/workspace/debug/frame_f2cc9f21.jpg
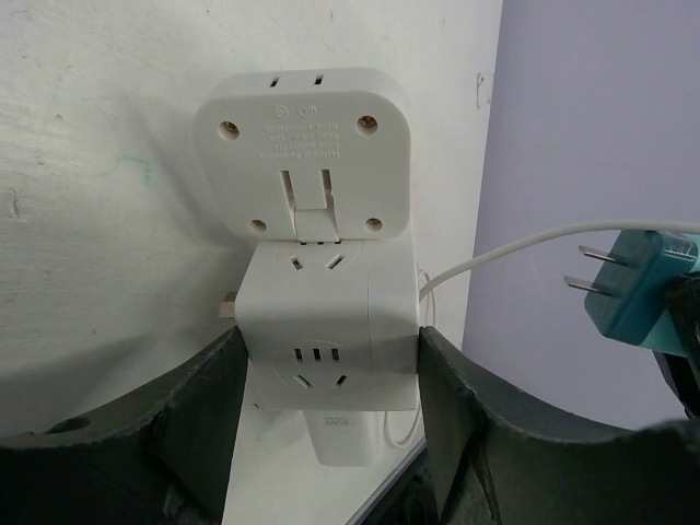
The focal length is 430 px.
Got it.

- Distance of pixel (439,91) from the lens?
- 397 millimetres
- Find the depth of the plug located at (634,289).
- 155 millimetres
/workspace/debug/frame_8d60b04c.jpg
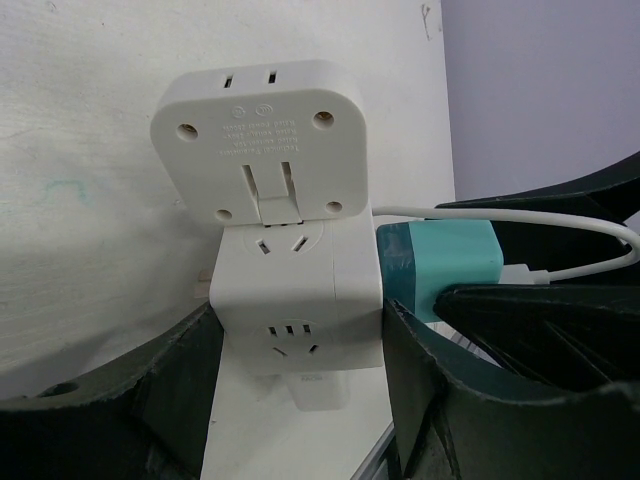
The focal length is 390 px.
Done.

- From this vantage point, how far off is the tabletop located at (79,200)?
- 138 millimetres
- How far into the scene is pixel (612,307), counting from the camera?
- 123 millimetres
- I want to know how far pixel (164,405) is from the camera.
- 90 millimetres
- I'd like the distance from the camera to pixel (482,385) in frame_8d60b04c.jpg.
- 72 millimetres
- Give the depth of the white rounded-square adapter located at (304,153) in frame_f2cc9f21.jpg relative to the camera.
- 122 millimetres
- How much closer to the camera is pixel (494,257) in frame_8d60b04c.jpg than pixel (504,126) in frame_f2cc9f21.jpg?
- 538 millimetres
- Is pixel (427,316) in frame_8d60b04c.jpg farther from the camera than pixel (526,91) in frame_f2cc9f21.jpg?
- no
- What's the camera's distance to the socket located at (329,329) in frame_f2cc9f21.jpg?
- 135 millimetres
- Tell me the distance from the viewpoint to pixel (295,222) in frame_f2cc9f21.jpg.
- 142 millimetres
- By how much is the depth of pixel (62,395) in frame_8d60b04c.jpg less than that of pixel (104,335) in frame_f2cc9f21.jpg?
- 63 millimetres
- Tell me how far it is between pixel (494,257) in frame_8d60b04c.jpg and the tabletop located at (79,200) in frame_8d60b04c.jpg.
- 150 millimetres
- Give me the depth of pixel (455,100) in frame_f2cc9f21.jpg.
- 449 millimetres
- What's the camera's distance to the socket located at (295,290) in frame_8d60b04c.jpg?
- 129 millimetres
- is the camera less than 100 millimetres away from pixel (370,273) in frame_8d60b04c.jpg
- no
